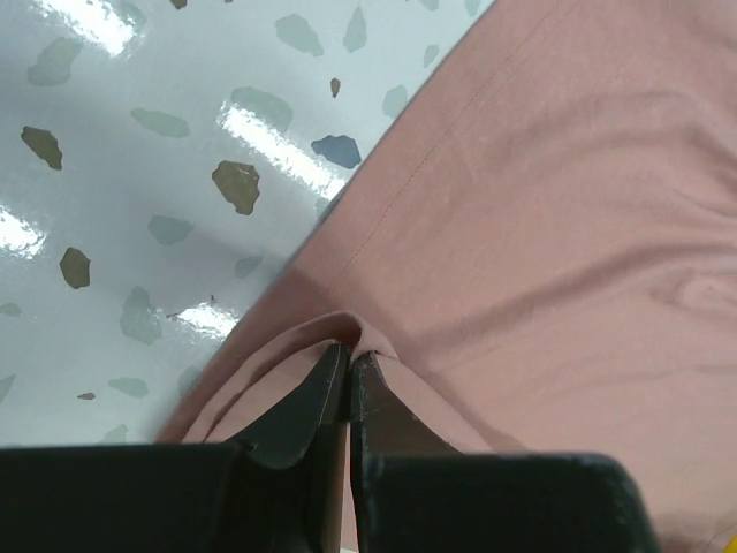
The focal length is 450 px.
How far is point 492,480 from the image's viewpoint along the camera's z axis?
32mm

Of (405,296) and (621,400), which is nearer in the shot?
(405,296)

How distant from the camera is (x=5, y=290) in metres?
0.138

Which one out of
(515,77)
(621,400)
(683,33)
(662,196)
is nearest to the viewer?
(515,77)

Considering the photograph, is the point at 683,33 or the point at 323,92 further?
the point at 683,33

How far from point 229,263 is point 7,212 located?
0.217 ft

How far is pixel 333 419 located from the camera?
8.8 cm

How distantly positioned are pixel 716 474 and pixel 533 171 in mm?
431

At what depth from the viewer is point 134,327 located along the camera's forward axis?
15.8cm

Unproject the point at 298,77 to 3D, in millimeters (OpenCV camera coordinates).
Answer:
(-26, -68, 151)

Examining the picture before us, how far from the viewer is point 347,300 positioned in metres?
0.191

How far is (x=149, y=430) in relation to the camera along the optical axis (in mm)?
175

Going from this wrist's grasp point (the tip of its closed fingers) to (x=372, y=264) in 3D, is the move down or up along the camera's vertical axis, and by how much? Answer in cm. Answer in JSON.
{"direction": "up", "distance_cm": 3.1}

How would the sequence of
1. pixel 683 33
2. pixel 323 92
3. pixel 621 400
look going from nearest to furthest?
pixel 323 92 → pixel 683 33 → pixel 621 400

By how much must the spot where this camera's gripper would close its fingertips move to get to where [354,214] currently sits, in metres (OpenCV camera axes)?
(0.000, -0.050, 0.029)

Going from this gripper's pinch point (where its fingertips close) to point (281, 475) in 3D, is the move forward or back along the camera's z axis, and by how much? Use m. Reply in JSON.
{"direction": "back", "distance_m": 0.106}

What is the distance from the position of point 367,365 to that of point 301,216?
72mm

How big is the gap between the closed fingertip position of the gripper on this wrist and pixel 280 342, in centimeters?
4.3

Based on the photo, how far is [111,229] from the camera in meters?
0.144

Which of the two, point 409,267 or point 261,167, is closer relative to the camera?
point 261,167

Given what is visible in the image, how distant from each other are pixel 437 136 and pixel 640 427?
29.5 cm

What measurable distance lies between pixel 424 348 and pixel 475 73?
0.124 m

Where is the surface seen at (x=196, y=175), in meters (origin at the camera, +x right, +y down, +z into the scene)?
(-0.060, -0.035, 0.149)

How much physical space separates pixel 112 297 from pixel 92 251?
0.056 feet

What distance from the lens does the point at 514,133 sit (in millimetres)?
195

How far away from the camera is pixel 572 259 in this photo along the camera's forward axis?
240 mm

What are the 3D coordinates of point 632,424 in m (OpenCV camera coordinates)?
(0.193, 0.109, 0.335)
